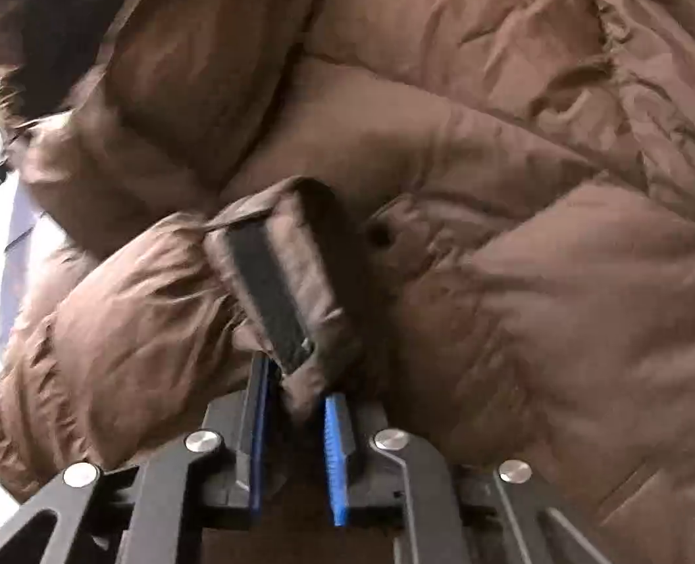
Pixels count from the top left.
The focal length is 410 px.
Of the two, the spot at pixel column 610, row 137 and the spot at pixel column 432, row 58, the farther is the spot at pixel column 432, row 58.
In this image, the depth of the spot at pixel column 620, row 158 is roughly 4 inches.
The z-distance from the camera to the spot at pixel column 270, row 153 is 7 inches.
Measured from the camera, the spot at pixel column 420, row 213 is 6 inches away.
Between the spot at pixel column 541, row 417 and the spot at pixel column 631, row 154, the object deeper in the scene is the spot at pixel column 541, row 417.
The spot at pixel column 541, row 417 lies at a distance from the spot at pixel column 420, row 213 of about 4 inches.
